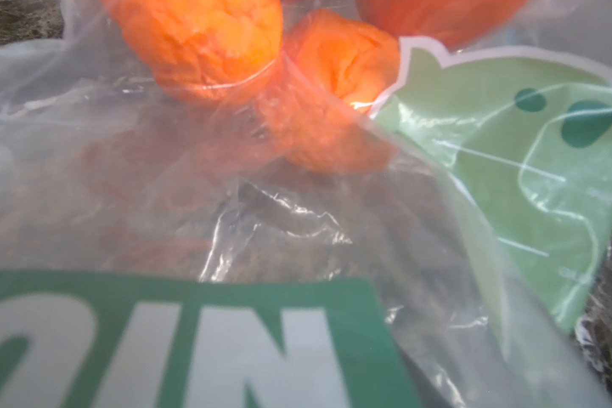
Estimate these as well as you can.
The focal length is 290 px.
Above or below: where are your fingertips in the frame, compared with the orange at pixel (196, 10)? below
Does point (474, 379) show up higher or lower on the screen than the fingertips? lower
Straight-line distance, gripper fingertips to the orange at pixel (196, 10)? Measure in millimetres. 105 millimeters
